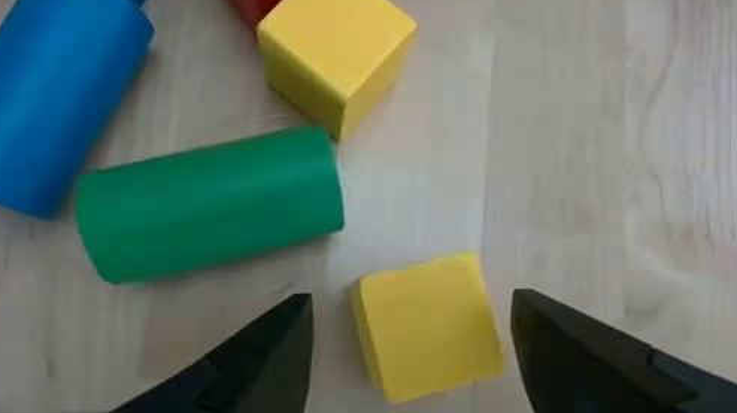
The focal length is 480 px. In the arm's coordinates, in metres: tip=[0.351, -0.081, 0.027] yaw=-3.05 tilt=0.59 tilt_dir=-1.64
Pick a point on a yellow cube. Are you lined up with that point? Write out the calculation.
Yellow cube: pixel (427, 325)
Going straight down, the gripper lands at: (407, 312)
Offset right in the picture ≈ 0.005 m
Offset up in the picture ≈ -0.002 m
Picture right, in the arm's axes = (cos(yaw), sin(yaw)) = (cos(-3.05), sin(-3.05)) = (-0.996, -0.091)
Picture up, in the arm's axes = (-sin(yaw), cos(yaw)) = (0.091, -0.996)
Move = offset right · picture right + offset up · picture up = 0.005 · (-0.996, -0.091) + (-0.002) · (0.091, -0.996) = (-0.005, 0.002) m
Target = tip + move = (0.351, -0.081) + (-0.005, 0.002) = (0.346, -0.079) m
Length of the move = √((-0.005)² + 0.002²) = 0.005 m
Lined up (within 0.02 m)? 0.005 < 0.02, so yes
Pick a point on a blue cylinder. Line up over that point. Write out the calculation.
Blue cylinder: pixel (32, 87)
Going straight down, the gripper lands at: (407, 312)
Offset right in the picture ≈ -0.090 m
Offset up in the picture ≈ 0.052 m
Picture right, in the arm's axes = (cos(yaw), sin(yaw)) = (cos(-3.05), sin(-3.05)) = (-0.996, -0.091)
Picture up, in the arm's axes = (-sin(yaw), cos(yaw)) = (0.091, -0.996)
Move = offset right · picture right + offset up · picture up = -0.090 · (-0.996, -0.091) + 0.052 · (0.091, -0.996) = (0.094, -0.044) m
Target = tip + move = (0.351, -0.081) + (0.094, -0.044) = (0.445, -0.125) m
Length of the move = √(0.094² + (-0.044)²) = 0.104 m
Already lined up (within 0.02 m)? 0.104 ≥ 0.02, so no
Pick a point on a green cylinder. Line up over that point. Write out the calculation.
Green cylinder: pixel (211, 203)
Going straight down, the gripper lands at: (407, 312)
Offset right in the picture ≈ -0.047 m
Offset up in the picture ≈ 0.025 m
Picture right, in the arm's axes = (cos(yaw), sin(yaw)) = (cos(-3.05), sin(-3.05)) = (-0.996, -0.091)
Picture up, in the arm's axes = (-sin(yaw), cos(yaw)) = (0.091, -0.996)
Move = offset right · picture right + offset up · picture up = -0.047 · (-0.996, -0.091) + 0.025 · (0.091, -0.996) = (0.049, -0.021) m
Target = tip + move = (0.351, -0.081) + (0.049, -0.021) = (0.400, -0.102) m
Length of the move = √(0.049² + (-0.021)²) = 0.053 m
Already lined up (within 0.02 m)? 0.053 ≥ 0.02, so no
